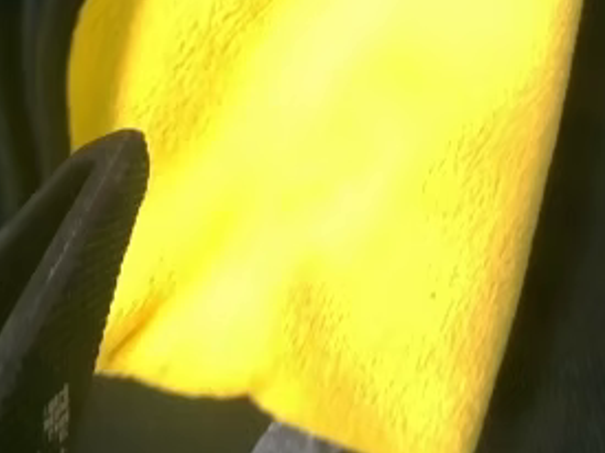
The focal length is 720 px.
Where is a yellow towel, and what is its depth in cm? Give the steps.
Location: (324, 45)
Endpoints: (69, 101), (539, 197)
Size in the image = sqrt((539 - 69)^2 + (197 - 101)^2) = 480 px
True size ≈ 14.2 cm
Distance from the camera = focal length * true size / size in the image = 720 * 14.2 / 480 = 21.3 cm
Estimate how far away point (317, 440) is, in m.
0.208
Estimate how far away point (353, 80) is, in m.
0.198
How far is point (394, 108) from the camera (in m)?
0.193
